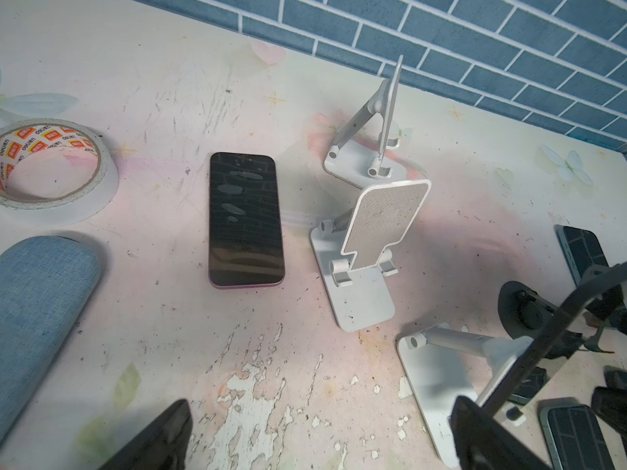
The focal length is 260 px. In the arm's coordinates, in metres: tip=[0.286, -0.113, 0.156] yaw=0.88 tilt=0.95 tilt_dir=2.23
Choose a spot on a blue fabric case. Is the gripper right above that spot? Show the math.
Blue fabric case: pixel (17, 310)
Where the gripper would land: (265, 402)
Error right in the image ~ -0.176 m
Error up in the image ~ 0.056 m
Image right, in the arm's axes = (cos(yaw), sin(yaw)) = (cos(0.88), sin(0.88)) = (0.637, 0.771)
Image up, in the arm's axes = (-sin(yaw), cos(yaw)) = (-0.771, 0.637)
Move = error right * image right + error up * image up = -0.176 * (0.637, 0.771) + 0.056 * (-0.771, 0.637) = (-0.155, -0.100) m
Target = tip + move = (0.286, -0.113) + (-0.155, -0.100) = (0.131, -0.213) m
Length of the move = sqrt((-0.155)**2 + (-0.100)**2) = 0.184 m
Lined up (within 0.02 m)? 0.184 >= 0.02, so no
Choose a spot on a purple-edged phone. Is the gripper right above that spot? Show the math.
Purple-edged phone: pixel (247, 260)
Where the gripper would land: (265, 402)
Error right in the image ~ -0.028 m
Error up in the image ~ 0.116 m
Image right, in the arm's axes = (cos(yaw), sin(yaw)) = (cos(0.88), sin(0.88)) = (0.637, 0.771)
Image up, in the arm's axes = (-sin(yaw), cos(yaw)) = (-0.771, 0.637)
Move = error right * image right + error up * image up = -0.028 * (0.637, 0.771) + 0.116 * (-0.771, 0.637) = (-0.107, 0.052) m
Target = tip + move = (0.286, -0.113) + (-0.107, 0.052) = (0.179, -0.061) m
Length of the move = sqrt((-0.107)**2 + 0.052**2) = 0.119 m
Lined up (within 0.02 m)? 0.119 >= 0.02, so no
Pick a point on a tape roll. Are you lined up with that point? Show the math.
Tape roll: pixel (30, 136)
Where the gripper would land: (265, 402)
Error right in the image ~ -0.231 m
Error up in the image ~ 0.207 m
Image right, in the arm's axes = (cos(yaw), sin(yaw)) = (cos(0.88), sin(0.88)) = (0.637, 0.771)
Image up, in the arm's axes = (-sin(yaw), cos(yaw)) = (-0.771, 0.637)
Move = error right * image right + error up * image up = -0.231 * (0.637, 0.771) + 0.207 * (-0.771, 0.637) = (-0.307, -0.046) m
Target = tip + move = (0.286, -0.113) + (-0.307, -0.046) = (-0.021, -0.159) m
Length of the move = sqrt((-0.307)**2 + (-0.046)**2) = 0.310 m
Lined up (within 0.02 m)? 0.310 >= 0.02, so no
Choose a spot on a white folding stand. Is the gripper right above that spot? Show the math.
White folding stand: pixel (351, 240)
Where the gripper would land: (265, 402)
Error right in the image ~ 0.055 m
Error up in the image ~ 0.114 m
Image right, in the arm's axes = (cos(yaw), sin(yaw)) = (cos(0.88), sin(0.88)) = (0.637, 0.771)
Image up, in the arm's axes = (-sin(yaw), cos(yaw)) = (-0.771, 0.637)
Move = error right * image right + error up * image up = 0.055 * (0.637, 0.771) + 0.114 * (-0.771, 0.637) = (-0.053, 0.115) m
Target = tip + move = (0.286, -0.113) + (-0.053, 0.115) = (0.233, 0.002) m
Length of the move = sqrt((-0.053)**2 + 0.115**2) = 0.127 m
Lined up (within 0.02 m)? 0.127 >= 0.02, so no
